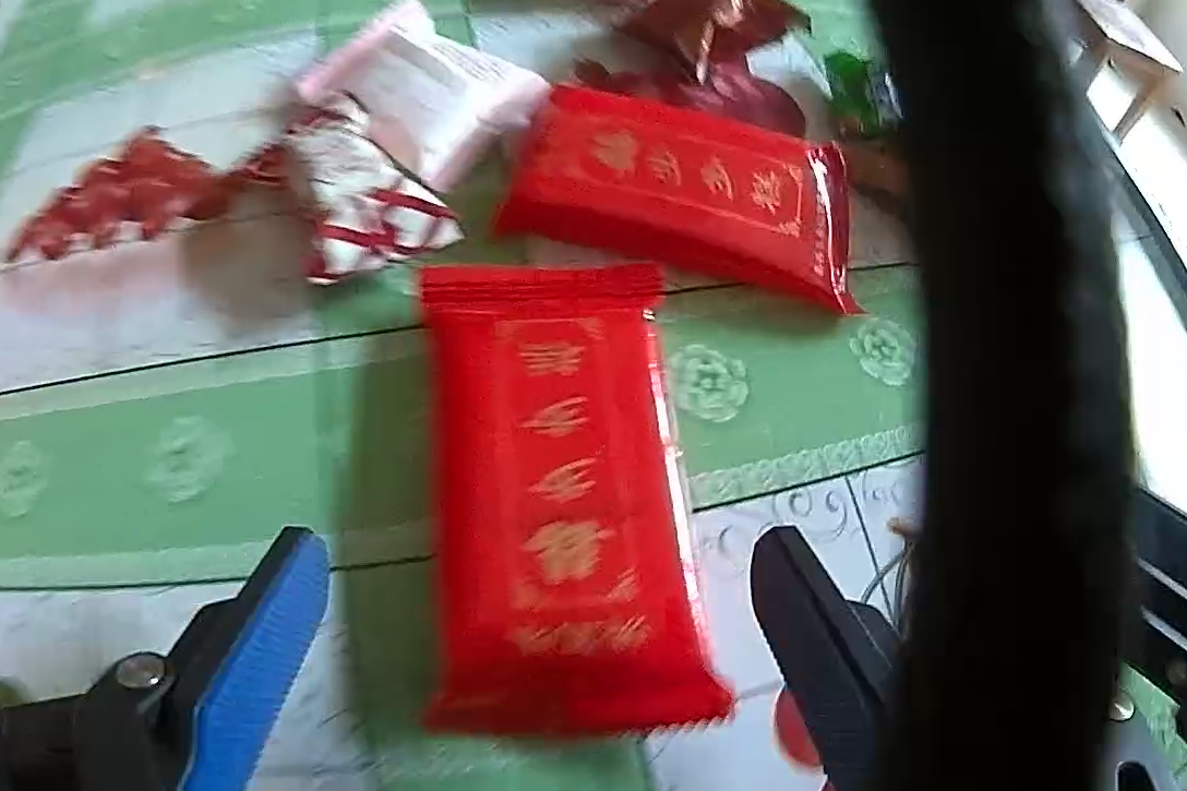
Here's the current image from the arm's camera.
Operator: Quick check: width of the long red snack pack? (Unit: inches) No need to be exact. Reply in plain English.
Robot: The breadth of the long red snack pack is about 2in.
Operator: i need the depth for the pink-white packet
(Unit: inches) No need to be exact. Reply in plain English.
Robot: The depth of the pink-white packet is 8in.
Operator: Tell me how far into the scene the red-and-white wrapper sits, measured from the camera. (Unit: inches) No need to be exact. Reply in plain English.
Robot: The distance from the camera to the red-and-white wrapper is 7in.
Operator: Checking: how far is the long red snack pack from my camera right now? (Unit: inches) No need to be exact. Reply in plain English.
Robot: From the look of it, the long red snack pack is 5in from the camera.
